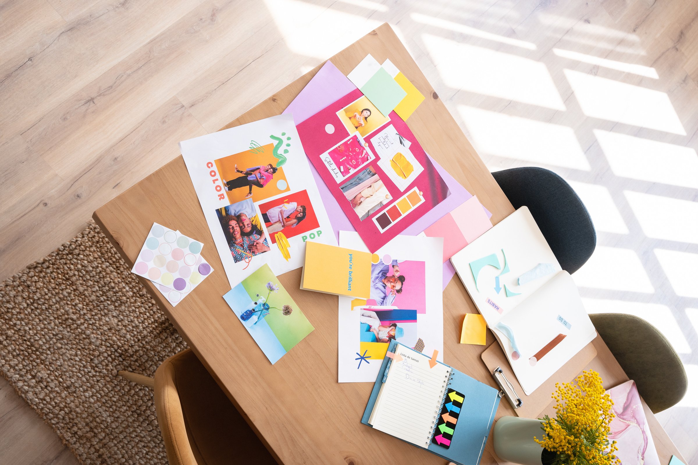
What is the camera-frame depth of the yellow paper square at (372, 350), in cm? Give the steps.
Edge pixels: (359, 348), (387, 349)
Real size across the line of sight ≈ 6.5 cm
Apparent size = √((387 − 359)² + (349 − 348)²) = 28 px
Focal length ≈ 430 px
Distance from the camera = focal length × real size ÷ apparent size = 430 × 6.5 ÷ 28 = 99.8 cm
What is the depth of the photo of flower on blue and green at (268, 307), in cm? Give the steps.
Edge pixels: (245, 278), (294, 346)
Real size across the line of sight ≈ 18.7 cm
Apparent size = √((294 − 245)² + (346 − 278)²) = 84 px
Distance from the camera = focal length × real size ÷ apparent size = 430 × 18.7 ÷ 84 = 95.7 cm
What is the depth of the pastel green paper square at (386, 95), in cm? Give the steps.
Edge pixels: (370, 77), (397, 104)
Real size across the line of sight ≈ 10.0 cm
Apparent size = √((397 − 370)² + (104 − 77)²) = 38 px
Distance from the camera = focal length × real size ÷ apparent size = 430 × 10.0 ÷ 38 = 113.2 cm
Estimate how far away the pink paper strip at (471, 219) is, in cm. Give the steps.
Edge pixels: (460, 204), (481, 234)
Real size across the line of sight ≈ 9.7 cm
Apparent size = √((481 − 460)² + (234 − 204)²) = 37 px
Distance from the camera = focal length × real size ÷ apparent size = 430 × 9.7 ÷ 37 = 112.7 cm
